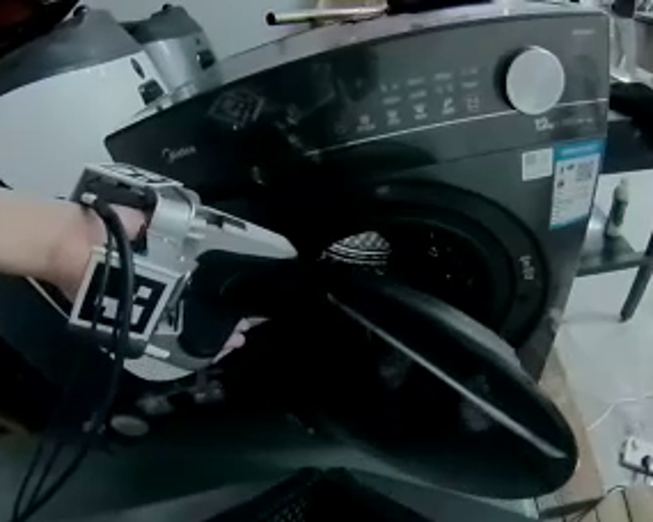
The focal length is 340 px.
Of the point at [429, 53] and the point at [193, 216], which lies nearer to the camera?
Answer:
The point at [193, 216]
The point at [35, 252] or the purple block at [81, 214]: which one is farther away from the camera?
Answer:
I can't spot any purple block.
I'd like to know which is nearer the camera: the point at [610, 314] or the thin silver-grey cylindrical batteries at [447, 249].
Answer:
I can't find the thin silver-grey cylindrical batteries in this picture.
Find a dark front-loading washing machine and give the pixel.
Answer:
[457, 92]
